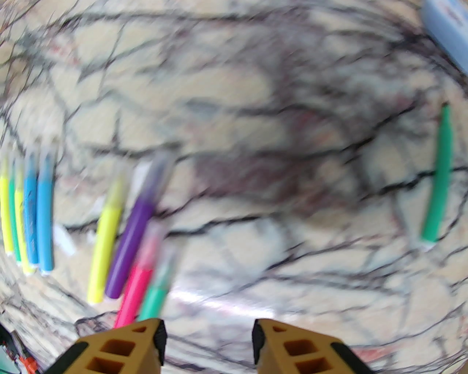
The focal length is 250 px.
**Question:** Treating the image as a 2D array with row 0 at the bottom, is the translucent pen cap at [159, 172] in a higher-numbered row than the green pen at [159, 286]?
**Answer:** Yes.

**Question:** Which of the green pen at [159, 286] or the translucent pen cap at [159, 172] sits with a smaller gap to the image's upper border?
**Answer:** The translucent pen cap.

